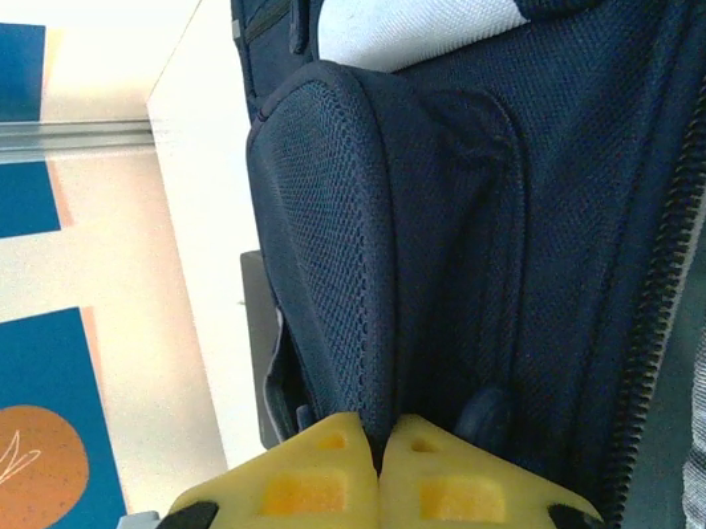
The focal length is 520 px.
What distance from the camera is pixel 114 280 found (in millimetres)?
751

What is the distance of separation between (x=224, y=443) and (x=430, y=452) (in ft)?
2.334

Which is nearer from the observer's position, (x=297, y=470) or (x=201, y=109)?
(x=297, y=470)

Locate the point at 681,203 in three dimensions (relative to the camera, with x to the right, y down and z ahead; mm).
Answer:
(52, -10, 80)

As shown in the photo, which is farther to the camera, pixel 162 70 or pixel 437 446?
pixel 162 70

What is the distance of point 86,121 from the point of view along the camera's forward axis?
2.402ft

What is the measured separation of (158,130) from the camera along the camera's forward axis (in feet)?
2.289

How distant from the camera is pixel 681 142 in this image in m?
0.078

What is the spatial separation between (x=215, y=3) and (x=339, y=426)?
0.473 m

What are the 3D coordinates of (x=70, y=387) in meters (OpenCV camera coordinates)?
(-0.376, 0.165, 0.709)

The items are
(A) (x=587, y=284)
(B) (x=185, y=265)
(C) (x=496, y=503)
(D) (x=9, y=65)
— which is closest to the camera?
(C) (x=496, y=503)

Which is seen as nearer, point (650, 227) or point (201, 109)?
point (650, 227)

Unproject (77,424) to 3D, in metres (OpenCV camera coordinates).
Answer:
(-0.367, 0.214, 0.708)

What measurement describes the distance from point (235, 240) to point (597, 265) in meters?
0.484

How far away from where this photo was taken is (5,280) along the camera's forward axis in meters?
0.686

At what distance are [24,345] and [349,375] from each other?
0.736 metres

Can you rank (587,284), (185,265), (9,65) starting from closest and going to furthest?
(587,284)
(9,65)
(185,265)

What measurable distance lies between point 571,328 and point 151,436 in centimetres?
77.4

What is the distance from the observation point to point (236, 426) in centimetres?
66.3

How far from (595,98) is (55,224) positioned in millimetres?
777

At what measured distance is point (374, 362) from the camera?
0.285ft

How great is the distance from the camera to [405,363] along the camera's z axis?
0.291 feet

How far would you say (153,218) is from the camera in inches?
30.98
